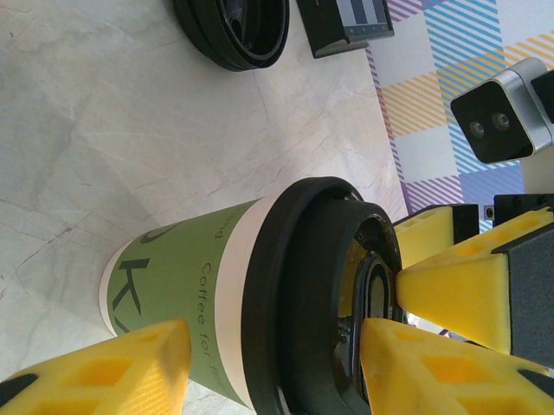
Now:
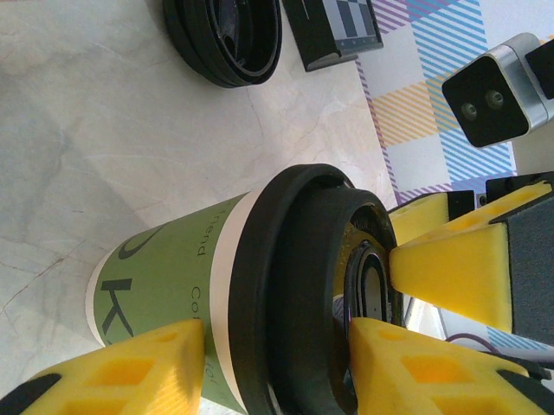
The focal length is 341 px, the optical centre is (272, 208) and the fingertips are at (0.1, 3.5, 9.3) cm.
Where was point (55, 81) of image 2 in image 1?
[66, 59]
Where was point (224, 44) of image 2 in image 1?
[231, 28]
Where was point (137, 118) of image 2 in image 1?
[144, 97]
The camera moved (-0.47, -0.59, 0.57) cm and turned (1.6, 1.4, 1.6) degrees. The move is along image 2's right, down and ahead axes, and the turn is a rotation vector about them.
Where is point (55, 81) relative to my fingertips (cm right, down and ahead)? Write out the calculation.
Same point in image 1: (66, 59)
Lens distortion: small
With the camera's turn undone = (66, 59) rotated by (-1.6, -1.4, -1.6) degrees = (53, 74)
Shift in y = 74 - 81 = -7 px, too small to triangulate
Depth ≈ 15.9 cm
Right of the camera = (x - centre x) * depth / focal length = (55 - 272) * 15.9 / 341 = -10.1 cm
Down from the camera = (y - centre y) * depth / focal length = (81 - 208) * 15.9 / 341 = -5.9 cm
From the fingertips = (right, down, depth) - fingertips = (-10.1, -5.9, 15.9) - (0.1, 3.5, 9.3) = (-10.2, -9.4, 6.6) cm
Between the fingers? no
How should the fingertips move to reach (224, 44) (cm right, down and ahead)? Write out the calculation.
Same point in image 1: (231, 28)
Lens distortion: small
With the camera's turn undone = (231, 28) rotated by (-1.6, -1.4, -1.6) degrees = (218, 41)
Shift in x = 218 - 224 = -6 px, too small to triangulate
Depth ≈ 20.2 cm
Right of the camera = (x - centre x) * depth / focal length = (224 - 272) * 20.2 / 341 = -2.8 cm
Down from the camera = (y - centre y) * depth / focal length = (44 - 208) * 20.2 / 341 = -9.7 cm
From the fingertips = (right, down, depth) - fingertips = (-2.8, -9.7, 20.2) - (0.1, 3.5, 9.3) = (-2.9, -13.2, 10.9) cm
Between the fingers? no
